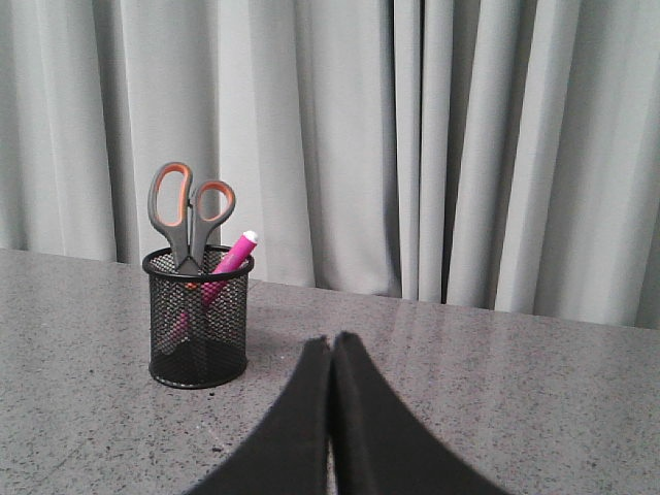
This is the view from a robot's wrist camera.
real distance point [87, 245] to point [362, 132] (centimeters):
41.4
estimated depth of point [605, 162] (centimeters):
57.5
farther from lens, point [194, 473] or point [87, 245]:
point [87, 245]
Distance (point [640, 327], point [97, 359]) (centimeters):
60.0
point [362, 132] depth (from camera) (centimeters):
63.6
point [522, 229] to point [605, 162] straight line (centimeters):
11.5
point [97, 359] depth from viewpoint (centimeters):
44.2
